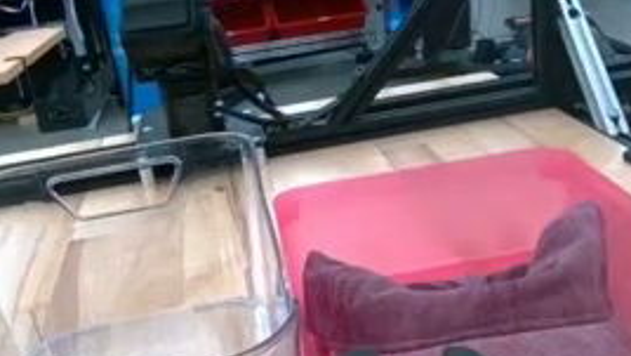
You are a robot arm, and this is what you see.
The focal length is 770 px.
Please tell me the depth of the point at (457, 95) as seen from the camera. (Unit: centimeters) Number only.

83.0

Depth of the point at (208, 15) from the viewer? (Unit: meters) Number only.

0.700

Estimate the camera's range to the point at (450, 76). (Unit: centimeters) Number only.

89.1

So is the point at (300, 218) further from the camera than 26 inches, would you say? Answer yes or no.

No

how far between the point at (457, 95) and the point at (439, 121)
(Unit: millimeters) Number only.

46

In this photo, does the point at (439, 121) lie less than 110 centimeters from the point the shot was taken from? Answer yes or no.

Yes

